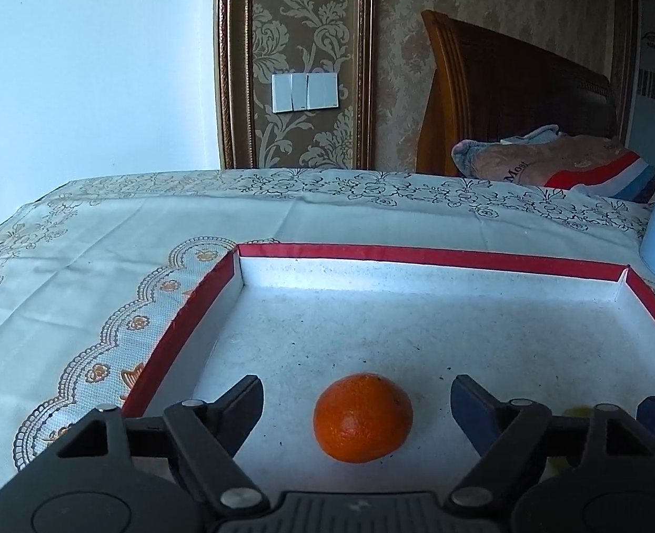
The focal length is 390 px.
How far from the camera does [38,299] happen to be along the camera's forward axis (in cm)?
28.6

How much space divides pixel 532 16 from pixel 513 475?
186.5cm

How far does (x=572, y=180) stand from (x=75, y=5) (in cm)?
128.0

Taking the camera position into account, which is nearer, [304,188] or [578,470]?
[578,470]

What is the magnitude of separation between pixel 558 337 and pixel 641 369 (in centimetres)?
6.9

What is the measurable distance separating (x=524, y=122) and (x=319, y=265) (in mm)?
1351

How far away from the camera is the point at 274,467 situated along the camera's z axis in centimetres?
16.6

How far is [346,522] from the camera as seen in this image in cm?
5.3

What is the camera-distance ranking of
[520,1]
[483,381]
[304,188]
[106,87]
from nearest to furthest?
[483,381] < [304,188] < [106,87] < [520,1]

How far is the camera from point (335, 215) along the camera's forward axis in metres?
0.416

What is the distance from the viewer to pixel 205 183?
54.2 cm

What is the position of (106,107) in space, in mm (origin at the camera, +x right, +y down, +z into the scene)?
(-463, -332, 679)

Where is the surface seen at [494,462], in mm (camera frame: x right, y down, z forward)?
(33, 39, 66)

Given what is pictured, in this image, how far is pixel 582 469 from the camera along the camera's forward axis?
2.21 inches

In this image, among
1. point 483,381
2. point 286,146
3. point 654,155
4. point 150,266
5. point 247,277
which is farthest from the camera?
point 654,155

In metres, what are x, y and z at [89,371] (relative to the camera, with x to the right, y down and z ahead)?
(-0.157, 0.066, 0.217)

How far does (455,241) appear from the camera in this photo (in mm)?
368

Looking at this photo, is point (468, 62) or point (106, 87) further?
point (468, 62)

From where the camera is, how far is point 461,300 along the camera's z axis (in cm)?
27.4

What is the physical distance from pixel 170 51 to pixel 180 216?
49.4cm

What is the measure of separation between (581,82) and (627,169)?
687 mm

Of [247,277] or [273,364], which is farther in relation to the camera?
[247,277]

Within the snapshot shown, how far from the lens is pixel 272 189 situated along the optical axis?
0.507 metres
